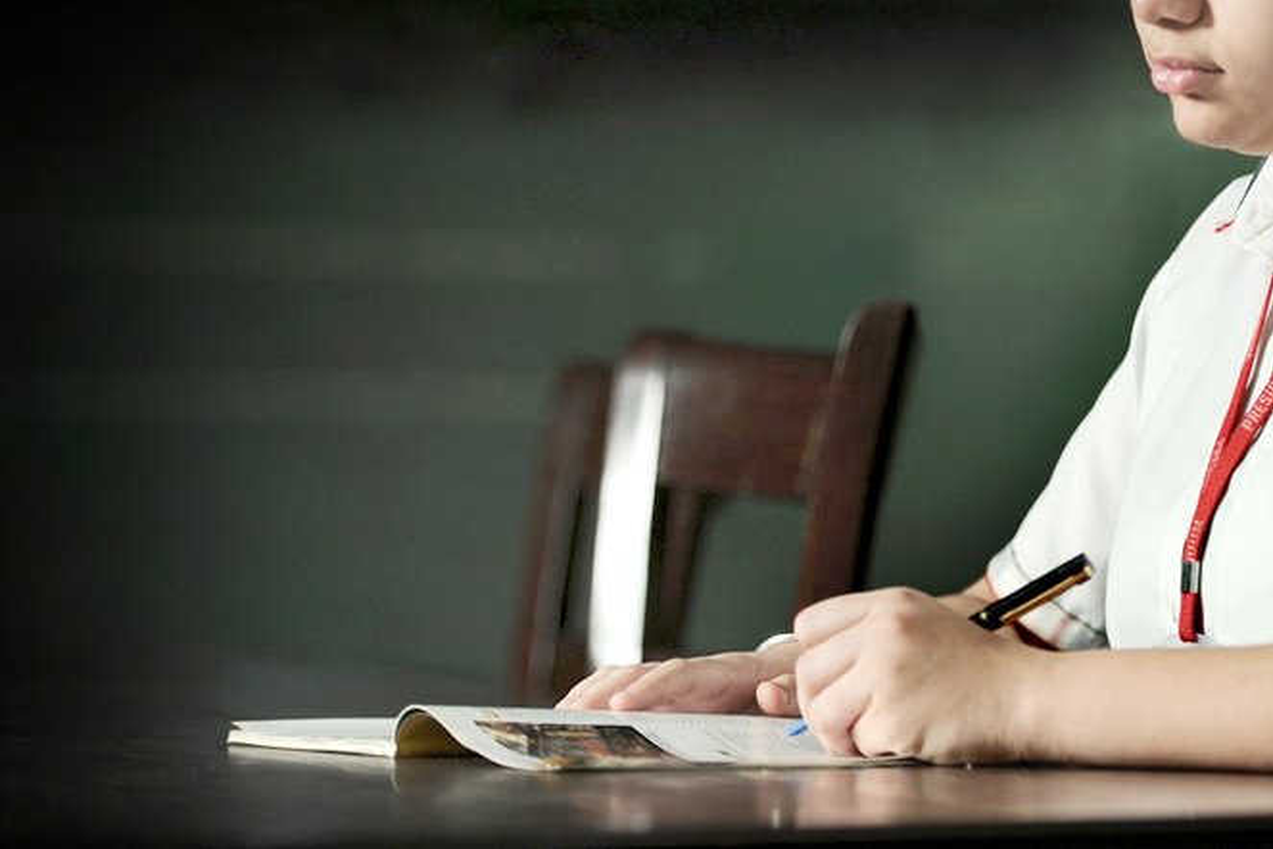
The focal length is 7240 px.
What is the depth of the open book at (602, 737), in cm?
334.4
